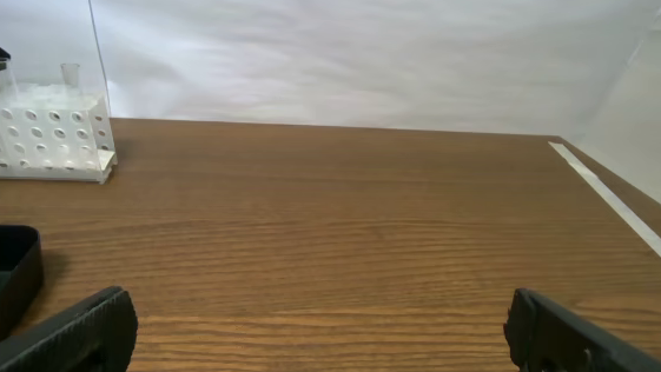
Comparing the spot at (268, 252) and the spot at (470, 110), the more distant object is the spot at (470, 110).
The depth gap between the spot at (41, 358) and the farther spot at (2, 130) is 12.6 in.
The estimated depth of the spot at (59, 13) from the camera is 19.6 in.
Of the spot at (508, 236) and the spot at (207, 150), the camera is closer to the spot at (508, 236).
The real-world distance between the spot at (2, 130) and the spot at (59, 13) is approximately 8.0 in.
The 3D distance between the spot at (268, 252) and the spot at (470, 110) comes to 18.5 in.
